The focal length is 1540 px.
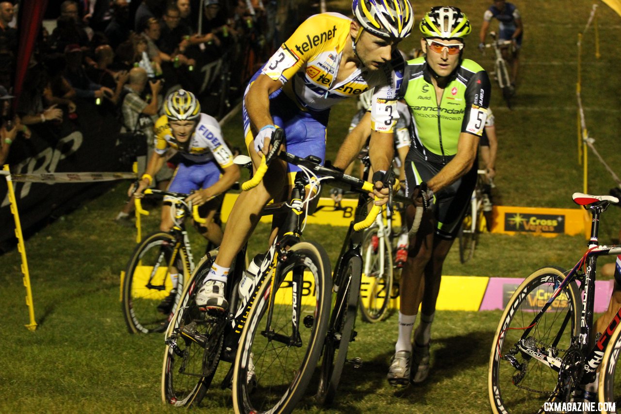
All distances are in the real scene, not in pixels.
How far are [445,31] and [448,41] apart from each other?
95mm

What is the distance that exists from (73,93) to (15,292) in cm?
506

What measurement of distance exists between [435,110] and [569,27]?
4724cm

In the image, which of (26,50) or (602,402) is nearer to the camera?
(602,402)

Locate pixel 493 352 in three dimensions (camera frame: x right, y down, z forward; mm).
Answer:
(1116, 887, 9375)

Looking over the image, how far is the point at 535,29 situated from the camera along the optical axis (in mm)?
56031

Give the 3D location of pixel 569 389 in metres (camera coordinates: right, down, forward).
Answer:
(1.40, 0.99, 8.32)

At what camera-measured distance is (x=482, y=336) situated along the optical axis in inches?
548

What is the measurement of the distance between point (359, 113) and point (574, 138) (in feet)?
55.4

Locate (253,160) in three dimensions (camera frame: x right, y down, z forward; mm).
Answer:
(-324, -262, 8750)

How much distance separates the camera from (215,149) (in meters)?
14.7

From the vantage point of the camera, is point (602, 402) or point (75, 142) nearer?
point (602, 402)

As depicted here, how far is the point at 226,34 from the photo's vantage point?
3244 cm

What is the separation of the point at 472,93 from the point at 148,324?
17.4ft

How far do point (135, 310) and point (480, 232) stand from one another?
31.4ft

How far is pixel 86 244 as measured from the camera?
69.5 feet

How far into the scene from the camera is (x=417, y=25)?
48.3 metres

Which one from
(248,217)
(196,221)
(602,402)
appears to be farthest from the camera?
(196,221)

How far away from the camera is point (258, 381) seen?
10.3m

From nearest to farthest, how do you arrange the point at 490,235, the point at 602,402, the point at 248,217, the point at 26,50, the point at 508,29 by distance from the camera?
1. the point at 602,402
2. the point at 248,217
3. the point at 26,50
4. the point at 490,235
5. the point at 508,29

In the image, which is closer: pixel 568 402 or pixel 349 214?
pixel 568 402

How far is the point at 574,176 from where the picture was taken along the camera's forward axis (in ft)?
99.3

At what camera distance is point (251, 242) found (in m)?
22.2
